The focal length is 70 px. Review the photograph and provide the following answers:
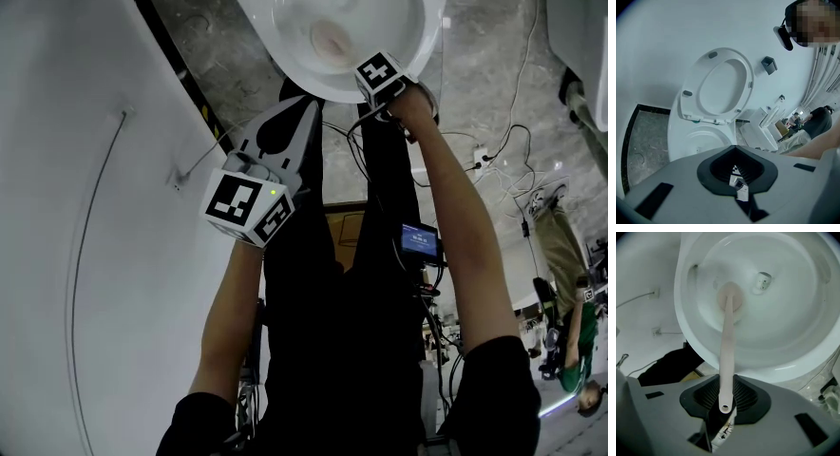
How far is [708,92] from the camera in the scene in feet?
1.05

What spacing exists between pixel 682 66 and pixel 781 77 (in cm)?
124.8

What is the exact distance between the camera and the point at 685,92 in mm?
250

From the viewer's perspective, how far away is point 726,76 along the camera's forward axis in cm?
31.6

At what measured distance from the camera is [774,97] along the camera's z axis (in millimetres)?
1147

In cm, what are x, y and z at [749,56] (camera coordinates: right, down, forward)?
(18.9, -51.2, 48.6)

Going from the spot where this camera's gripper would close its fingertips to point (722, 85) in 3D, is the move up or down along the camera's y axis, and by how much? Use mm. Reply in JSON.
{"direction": "up", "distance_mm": 194}

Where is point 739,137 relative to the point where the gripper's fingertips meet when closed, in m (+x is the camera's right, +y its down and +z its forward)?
(0.183, 0.389, 0.998)

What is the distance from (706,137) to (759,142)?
871 millimetres

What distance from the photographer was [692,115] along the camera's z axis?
328 mm

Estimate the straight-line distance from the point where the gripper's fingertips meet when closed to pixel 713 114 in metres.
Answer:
0.29

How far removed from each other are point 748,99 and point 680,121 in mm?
420

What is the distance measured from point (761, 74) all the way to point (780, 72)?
386mm

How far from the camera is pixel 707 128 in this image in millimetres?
413

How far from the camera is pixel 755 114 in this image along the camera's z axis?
994 mm

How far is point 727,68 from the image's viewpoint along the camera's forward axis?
29.2 cm

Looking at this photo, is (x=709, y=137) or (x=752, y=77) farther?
(x=709, y=137)

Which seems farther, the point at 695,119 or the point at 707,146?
the point at 707,146

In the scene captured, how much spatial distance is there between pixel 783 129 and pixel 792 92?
3.603ft

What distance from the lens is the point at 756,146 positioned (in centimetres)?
96.3

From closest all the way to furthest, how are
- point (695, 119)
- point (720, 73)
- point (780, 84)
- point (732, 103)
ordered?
point (720, 73) < point (695, 119) < point (732, 103) < point (780, 84)

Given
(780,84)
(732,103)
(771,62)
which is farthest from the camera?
(780,84)

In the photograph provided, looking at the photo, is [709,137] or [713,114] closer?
[713,114]

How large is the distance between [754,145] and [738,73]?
1.09 meters

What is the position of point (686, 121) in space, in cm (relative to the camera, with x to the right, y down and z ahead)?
(-22.5, 5.3, 33.1)

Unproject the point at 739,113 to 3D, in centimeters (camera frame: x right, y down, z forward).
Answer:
(7.8, 1.4, 46.0)

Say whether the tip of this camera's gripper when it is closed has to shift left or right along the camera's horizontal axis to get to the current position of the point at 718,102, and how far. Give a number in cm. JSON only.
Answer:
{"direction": "left", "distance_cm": 7.2}
